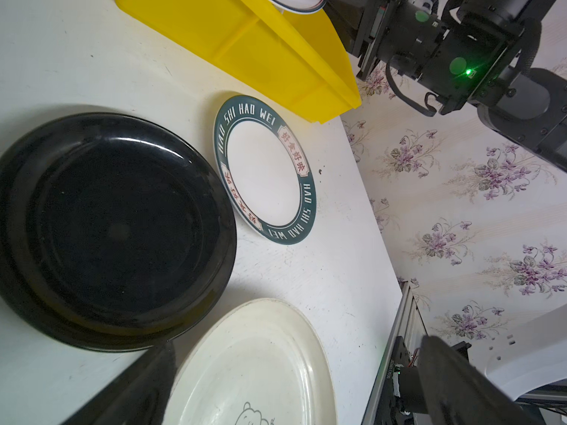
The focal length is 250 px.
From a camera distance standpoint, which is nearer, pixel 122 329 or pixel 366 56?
pixel 122 329

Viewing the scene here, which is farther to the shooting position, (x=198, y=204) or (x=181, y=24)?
(x=181, y=24)

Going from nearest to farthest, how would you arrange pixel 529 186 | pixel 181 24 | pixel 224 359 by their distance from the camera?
1. pixel 224 359
2. pixel 181 24
3. pixel 529 186

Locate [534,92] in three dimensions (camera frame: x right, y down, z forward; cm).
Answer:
(22.8, -10.2, 21.2)

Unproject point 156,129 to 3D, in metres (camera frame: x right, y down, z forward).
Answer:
(-0.098, -0.060, 0.202)

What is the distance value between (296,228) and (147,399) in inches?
9.93

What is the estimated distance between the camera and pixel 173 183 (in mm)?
214

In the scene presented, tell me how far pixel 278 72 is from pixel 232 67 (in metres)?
0.06

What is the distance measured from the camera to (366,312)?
439mm

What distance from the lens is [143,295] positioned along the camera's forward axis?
0.568ft

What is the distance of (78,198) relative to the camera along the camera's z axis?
0.529ft

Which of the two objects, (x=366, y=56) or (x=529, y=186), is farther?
(x=529, y=186)

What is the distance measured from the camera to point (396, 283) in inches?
24.30

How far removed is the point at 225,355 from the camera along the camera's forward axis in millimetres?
217

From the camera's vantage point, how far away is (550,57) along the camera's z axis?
47.5 cm

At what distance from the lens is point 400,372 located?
0.43 metres

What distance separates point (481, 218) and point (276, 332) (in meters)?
0.61

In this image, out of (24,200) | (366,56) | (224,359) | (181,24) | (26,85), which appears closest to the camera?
(24,200)

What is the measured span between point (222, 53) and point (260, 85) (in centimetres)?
7.7

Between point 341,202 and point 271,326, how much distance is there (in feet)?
0.98

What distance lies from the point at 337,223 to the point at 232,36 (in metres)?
0.30

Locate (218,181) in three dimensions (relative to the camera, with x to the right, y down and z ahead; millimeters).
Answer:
(-60, -27, 239)

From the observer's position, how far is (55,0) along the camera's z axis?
0.629 ft
